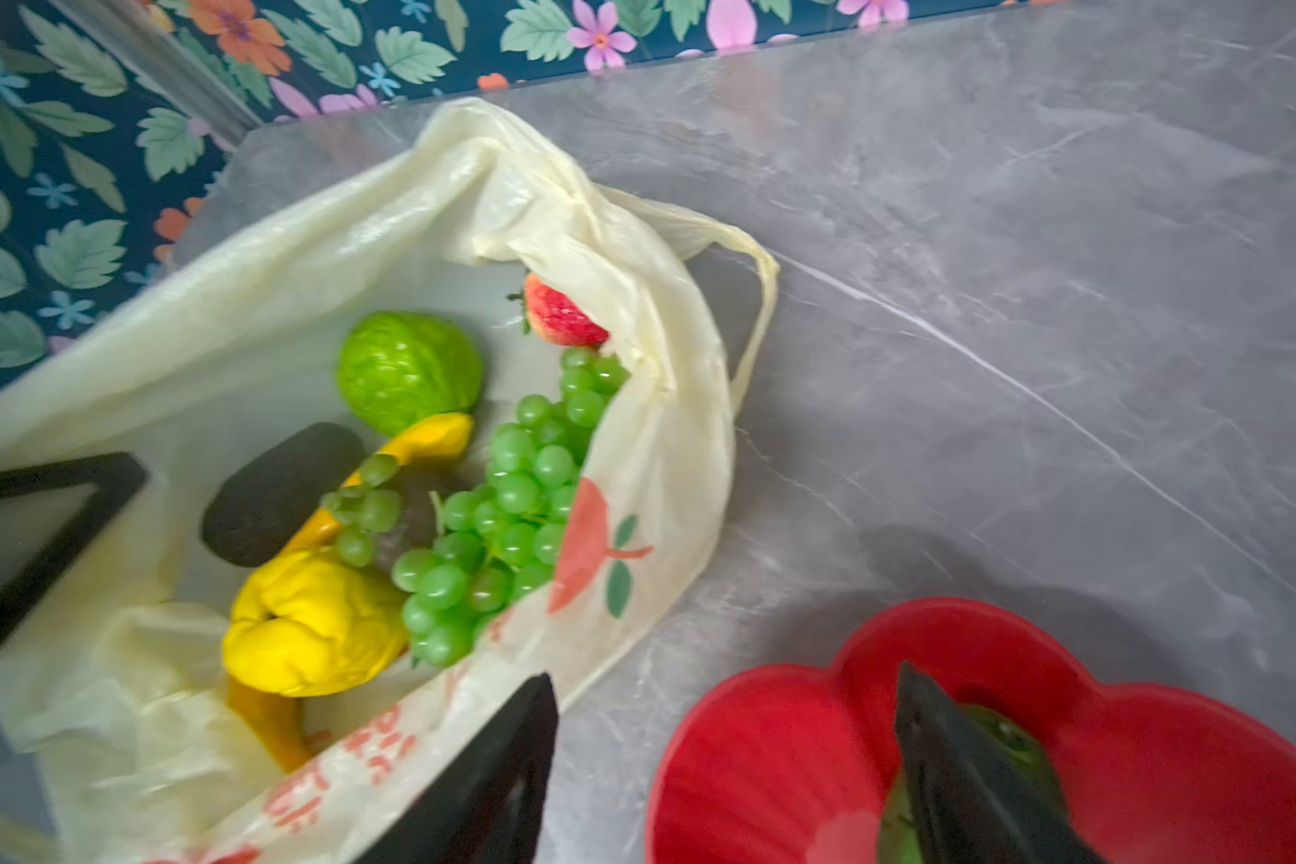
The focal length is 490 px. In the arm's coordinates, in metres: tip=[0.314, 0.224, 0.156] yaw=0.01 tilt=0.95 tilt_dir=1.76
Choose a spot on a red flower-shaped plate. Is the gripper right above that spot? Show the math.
Red flower-shaped plate: pixel (1186, 787)
Where the gripper would land: (782, 690)
Gap right in the image ~ 0.127 m
Gap up in the image ~ -0.028 m
Image right, in the arm's axes = (cos(yaw), sin(yaw)) = (cos(0.01), sin(0.01)) = (1.000, 0.010)
Image up, in the arm's axes = (-sin(yaw), cos(yaw)) = (-0.010, 1.000)
Move = gap right * image right + gap up * image up = 0.127 * (1.000, 0.010) + (-0.028) * (-0.010, 1.000) = (0.127, -0.027) m
Goal = tip + move = (0.314, 0.224) + (0.127, -0.027) = (0.441, 0.197) m
Length of the move = sqrt(0.127**2 + (-0.027)**2) = 0.130 m
Lined up (within 0.02 m)? 0.130 >= 0.02, so no
